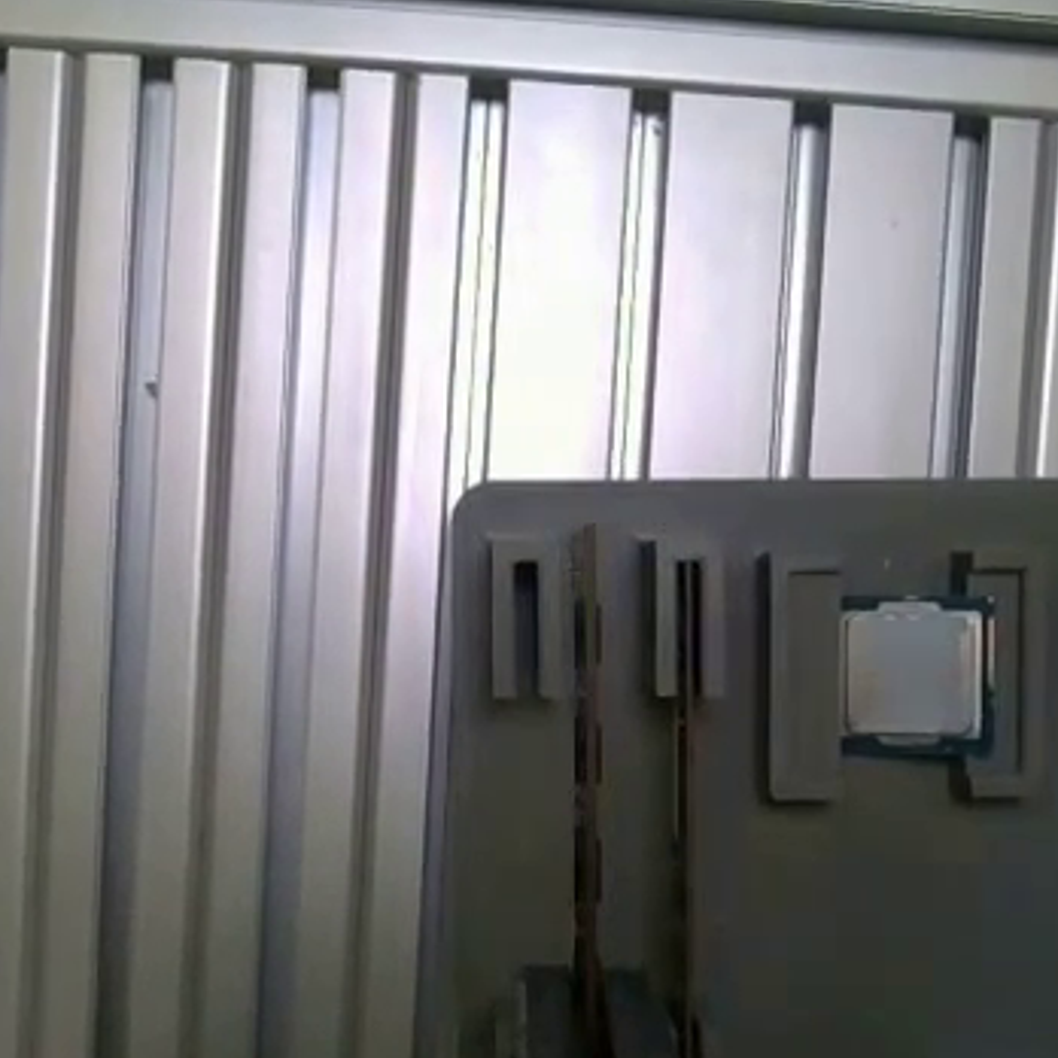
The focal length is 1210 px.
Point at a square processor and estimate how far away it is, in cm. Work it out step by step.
Pixel: (916, 658)
Opposite edges: (916, 597), (916, 755)
Size in pixels = 755 − 597 = 158 px
Physical size ≈ 3.7 cm
Depth = focal length × physical size ÷ size in pixels = 1210 × 3.7 ÷ 158 = 28.3 cm
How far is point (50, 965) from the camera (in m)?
0.288
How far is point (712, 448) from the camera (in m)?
0.287
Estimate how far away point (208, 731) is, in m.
0.287
